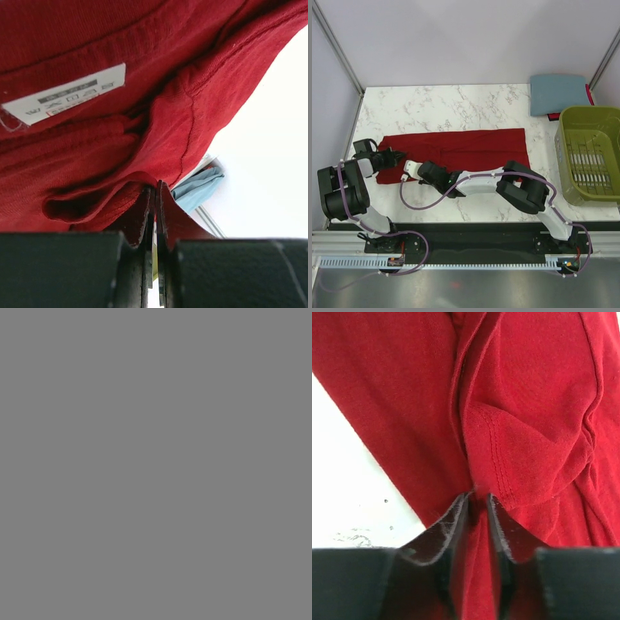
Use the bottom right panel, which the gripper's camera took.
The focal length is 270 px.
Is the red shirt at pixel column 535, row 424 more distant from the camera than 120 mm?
Yes
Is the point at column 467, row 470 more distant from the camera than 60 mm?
Yes
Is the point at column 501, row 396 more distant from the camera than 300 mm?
No
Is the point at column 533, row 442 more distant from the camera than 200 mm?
No
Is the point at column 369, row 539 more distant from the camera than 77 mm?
Yes
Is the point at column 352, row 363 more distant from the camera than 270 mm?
No
